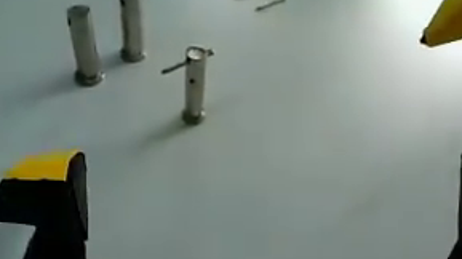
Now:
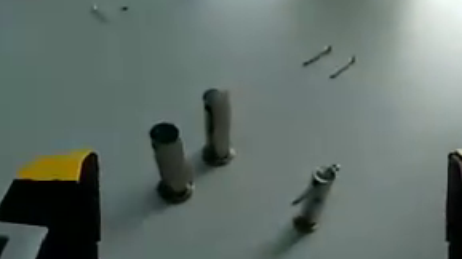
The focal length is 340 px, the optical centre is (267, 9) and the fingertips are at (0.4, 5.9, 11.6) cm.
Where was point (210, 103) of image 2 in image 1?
out of view
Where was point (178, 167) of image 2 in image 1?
[88, 49]
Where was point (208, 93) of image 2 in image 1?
out of view
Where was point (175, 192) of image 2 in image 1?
[86, 76]
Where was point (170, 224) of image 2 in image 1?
[77, 104]
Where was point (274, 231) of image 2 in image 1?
[163, 121]
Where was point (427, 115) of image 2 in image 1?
[343, 49]
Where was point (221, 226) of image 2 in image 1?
[120, 111]
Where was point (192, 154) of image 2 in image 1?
[111, 52]
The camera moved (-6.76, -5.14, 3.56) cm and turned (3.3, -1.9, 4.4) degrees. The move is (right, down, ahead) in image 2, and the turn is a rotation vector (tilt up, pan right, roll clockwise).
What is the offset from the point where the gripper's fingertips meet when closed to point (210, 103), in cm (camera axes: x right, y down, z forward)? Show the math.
Match in image 1: out of view, so can't triangulate
Estimated depth: about 22.4 cm
Right of the camera: about -3.9 cm
Down from the camera: about 6.4 cm
Offset = (right, down, depth) - fingertips = (-3.9, 6.4, 22.4) - (0.4, 5.9, 11.6) = (-4.3, 0.5, 10.8) cm
Would closing now pinch that exact spot? no
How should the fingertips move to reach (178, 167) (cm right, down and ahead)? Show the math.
Match in image 1: (88, 49)
Lens distortion: too large to triangulate
Estimated depth: about 20.2 cm
Right of the camera: about -5.9 cm
Down from the camera: about 10.5 cm
Offset = (right, down, depth) - fingertips = (-5.9, 10.5, 20.2) - (0.4, 5.9, 11.6) = (-6.3, 4.6, 8.6) cm
Would closing now pinch that exact spot? no
